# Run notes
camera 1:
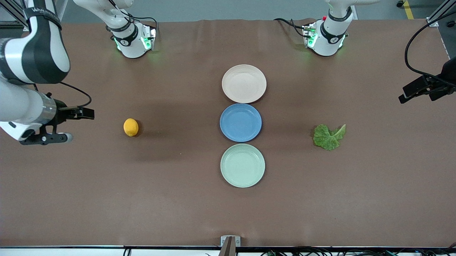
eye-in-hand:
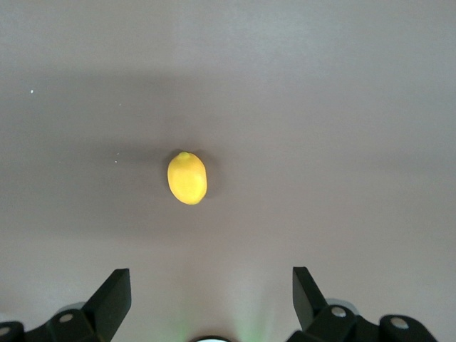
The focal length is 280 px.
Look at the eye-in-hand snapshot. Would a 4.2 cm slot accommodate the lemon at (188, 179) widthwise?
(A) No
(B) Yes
(A) No

